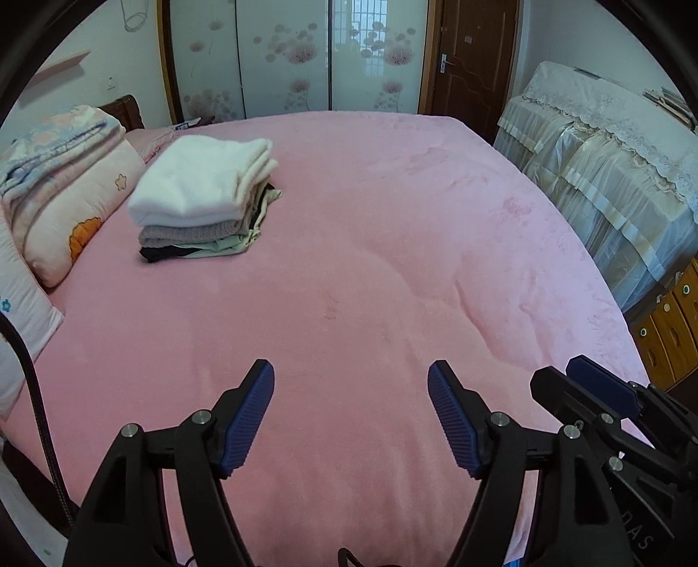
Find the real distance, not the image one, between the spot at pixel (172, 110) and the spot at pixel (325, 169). approximately 2055 millimeters
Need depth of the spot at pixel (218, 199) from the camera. approximately 422 millimeters
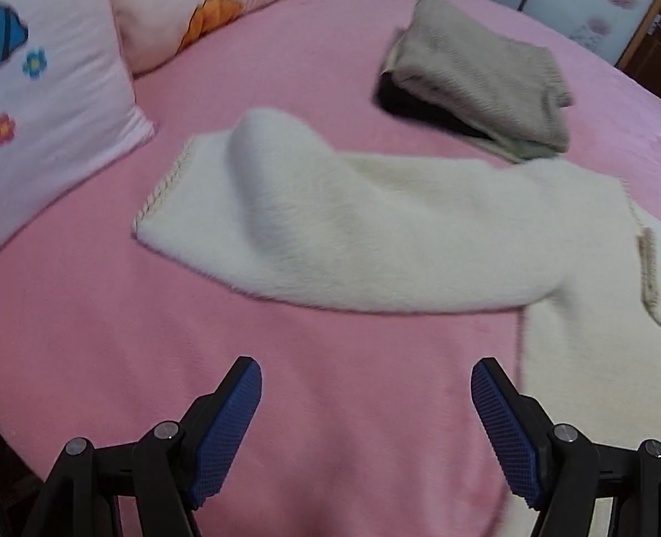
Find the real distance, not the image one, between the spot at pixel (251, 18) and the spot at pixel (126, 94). approximately 408 millimeters
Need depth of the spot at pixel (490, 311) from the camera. approximately 267 millimeters
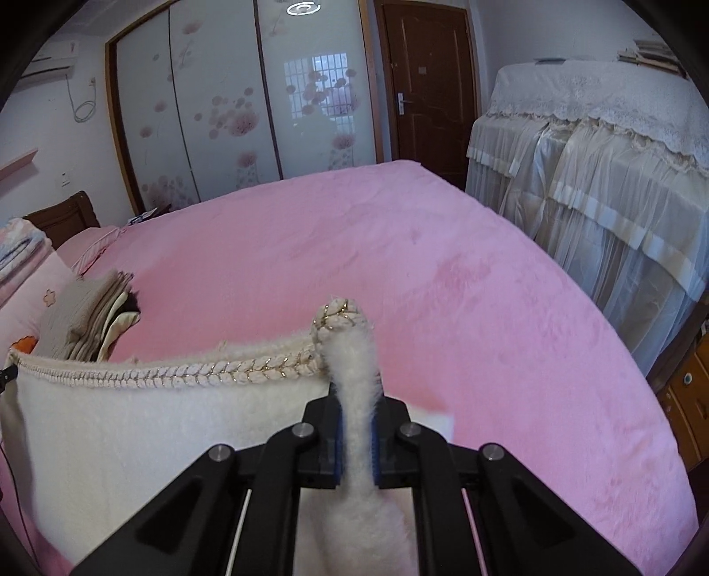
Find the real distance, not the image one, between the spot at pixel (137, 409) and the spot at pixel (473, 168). approximately 1813 millimeters
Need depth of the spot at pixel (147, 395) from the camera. approximately 209 millimeters
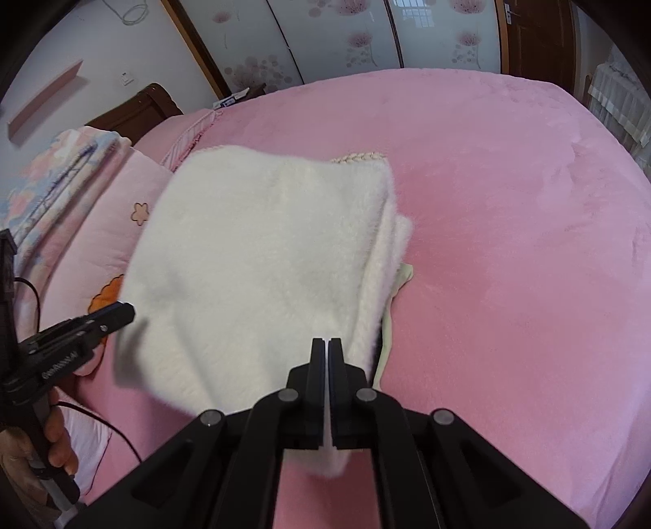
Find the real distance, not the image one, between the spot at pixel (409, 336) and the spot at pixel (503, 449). approximately 154 millimeters
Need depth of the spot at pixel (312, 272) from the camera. approximately 178 millimeters
